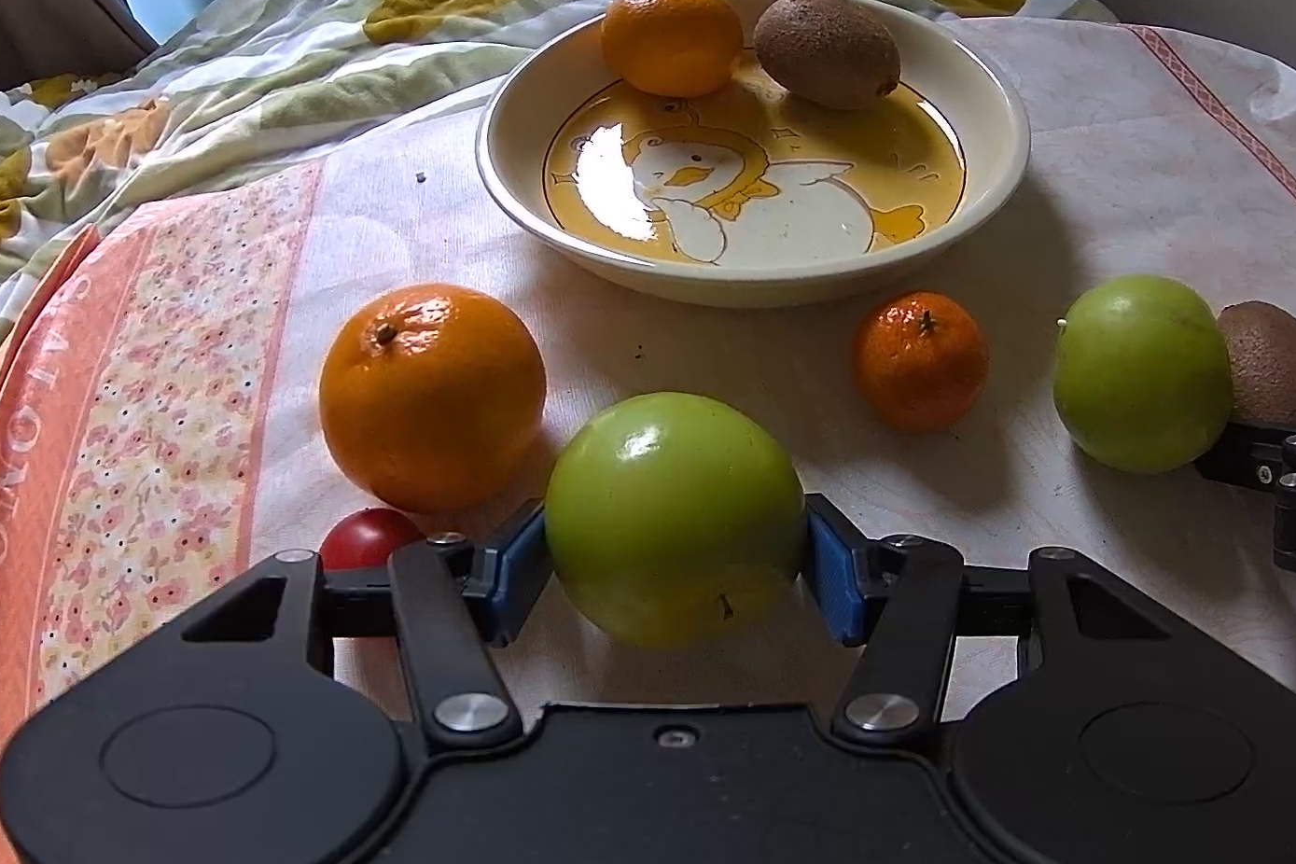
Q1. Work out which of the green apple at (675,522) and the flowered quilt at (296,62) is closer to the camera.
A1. the green apple

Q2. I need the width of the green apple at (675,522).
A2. approximately 4.7cm

